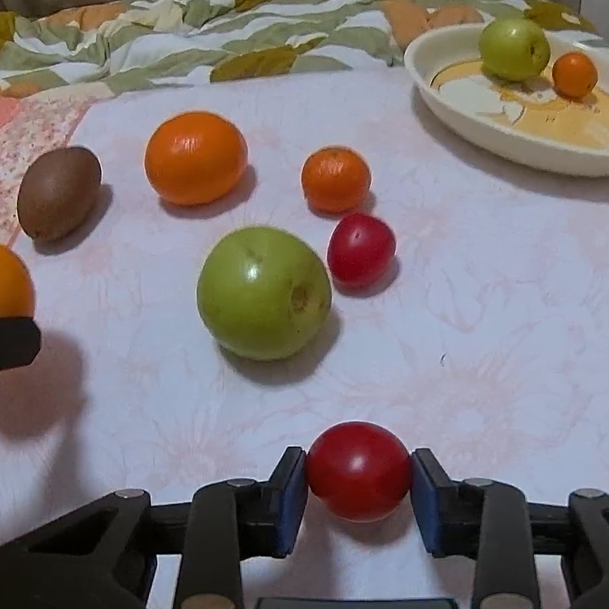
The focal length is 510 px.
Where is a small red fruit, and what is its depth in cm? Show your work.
Location: (357, 471)
Edges: (322, 432), (396, 507)
Size in the image = √((396 - 322)² + (507 - 432)²) = 105 px
Physical size ≈ 2.9 cm
Depth = focal length · physical size / size in the image = 510 · 2.9 / 105 = 14.1 cm
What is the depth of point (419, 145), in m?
0.304
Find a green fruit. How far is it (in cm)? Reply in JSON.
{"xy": [513, 47], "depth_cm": 31.9}
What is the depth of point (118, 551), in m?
0.068
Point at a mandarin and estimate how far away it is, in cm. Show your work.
Location: (335, 180)
Edges: (301, 182), (371, 182)
Size in the image = 371 - 301 = 70 px
Physical size ≈ 3.6 cm
Depth = focal length · physical size / size in the image = 510 · 3.6 / 70 = 26.2 cm
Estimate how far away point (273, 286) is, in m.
0.182
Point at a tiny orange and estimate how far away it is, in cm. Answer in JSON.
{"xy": [575, 76], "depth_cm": 32.4}
